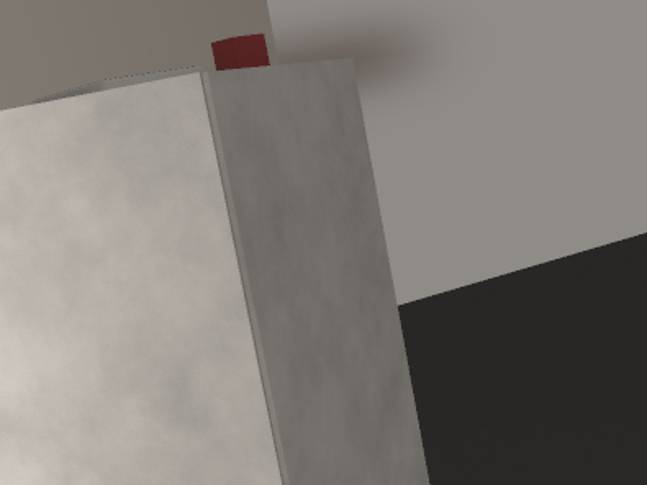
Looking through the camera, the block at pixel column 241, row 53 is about 74.3cm away.
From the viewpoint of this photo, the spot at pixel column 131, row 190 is 57.5cm away.
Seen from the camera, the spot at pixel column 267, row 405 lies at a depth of 57.6cm.
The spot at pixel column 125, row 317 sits 59.5cm from the camera.
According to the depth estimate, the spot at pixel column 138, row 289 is 58.7cm from the camera.
